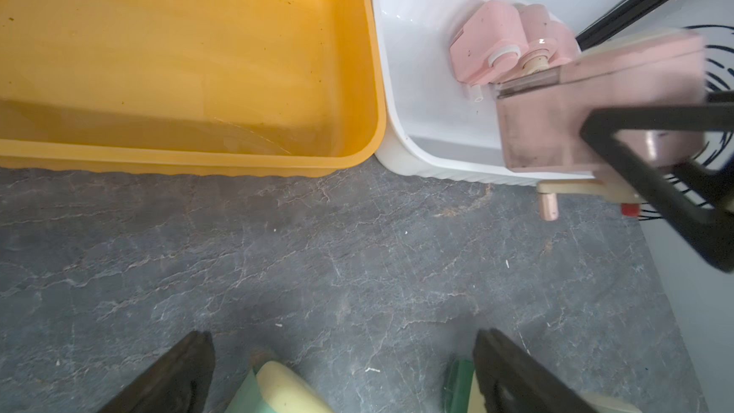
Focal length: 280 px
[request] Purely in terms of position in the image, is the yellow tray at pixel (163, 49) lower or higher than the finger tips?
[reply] higher
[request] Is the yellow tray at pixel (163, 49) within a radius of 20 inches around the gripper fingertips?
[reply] yes
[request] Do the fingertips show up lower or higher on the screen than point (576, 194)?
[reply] lower
